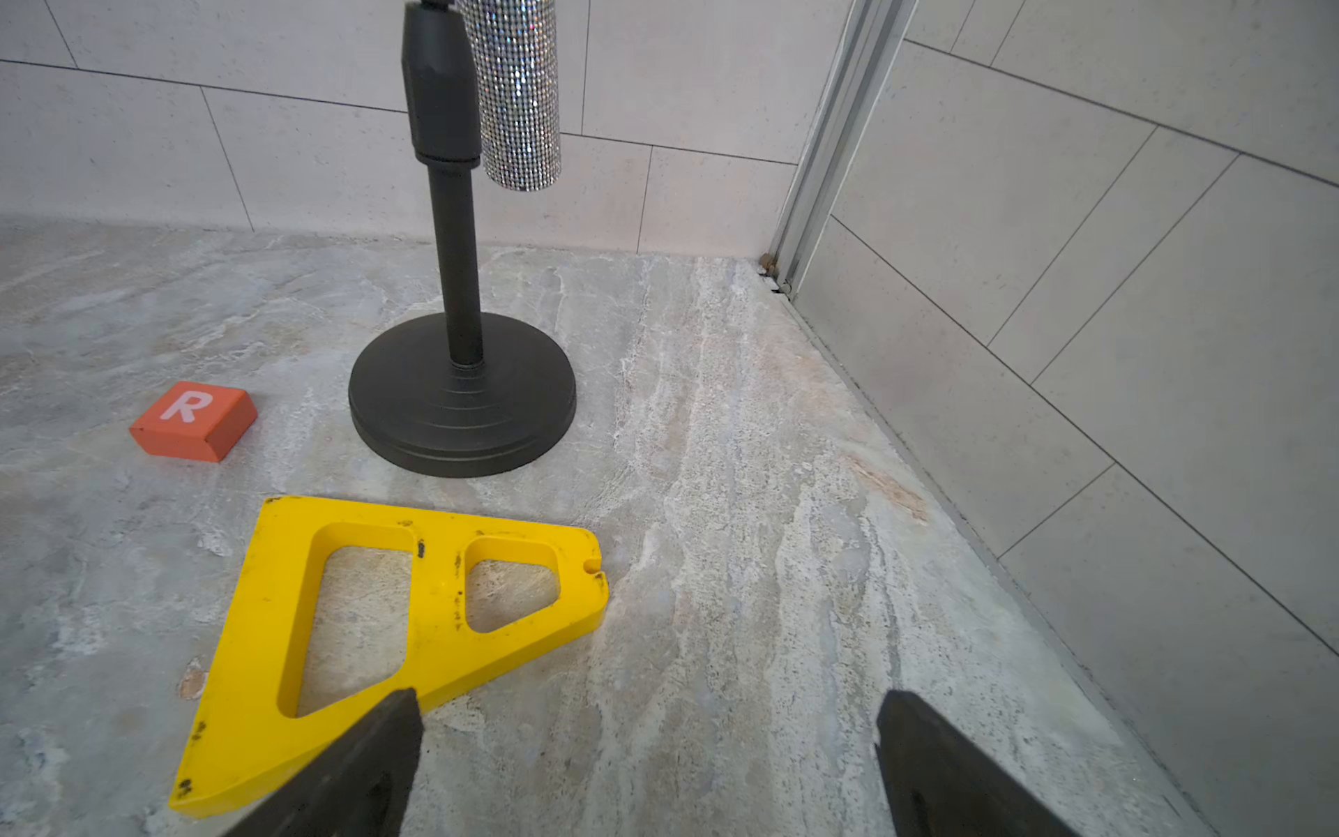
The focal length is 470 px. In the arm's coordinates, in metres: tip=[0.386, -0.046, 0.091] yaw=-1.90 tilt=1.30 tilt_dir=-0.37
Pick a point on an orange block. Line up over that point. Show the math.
Orange block: at (202, 416)
Going straight down, the gripper lands at: (602, 822)
Offset right in the image ≈ -0.188 m
Offset up in the image ≈ 0.130 m
Image right, in the arm's axes = (cos(yaw), sin(yaw)) = (cos(-1.90), sin(-1.90)) = (-0.323, -0.946)
Image up, in the arm's axes = (-sin(yaw), cos(yaw)) = (0.946, -0.323)
Move = offset right × image right + offset up × image up = -0.188 × (-0.323, -0.946) + 0.130 × (0.946, -0.323) = (0.184, 0.136) m
New position = tip + move = (0.386, -0.046) + (0.184, 0.136) = (0.570, 0.090) m
Length of the move = √(0.184² + 0.136²) = 0.229 m
Already lined up (within 0.02 m)? 0.229 ≥ 0.02, so no
